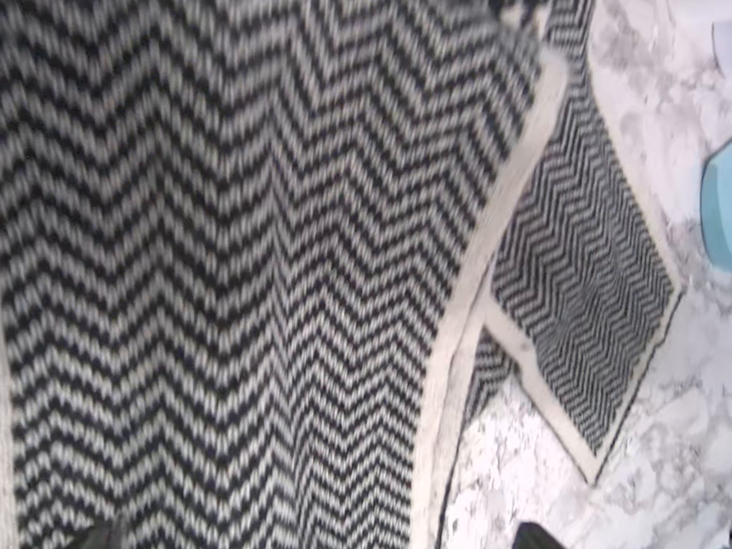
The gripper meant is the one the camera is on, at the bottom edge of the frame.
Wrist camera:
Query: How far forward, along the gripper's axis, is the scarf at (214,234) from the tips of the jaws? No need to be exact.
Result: Approximately 10 cm.
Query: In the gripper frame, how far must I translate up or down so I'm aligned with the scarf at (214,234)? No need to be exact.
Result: Approximately 3 cm up.
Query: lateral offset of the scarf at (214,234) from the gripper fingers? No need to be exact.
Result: Best guess: 4 cm left.
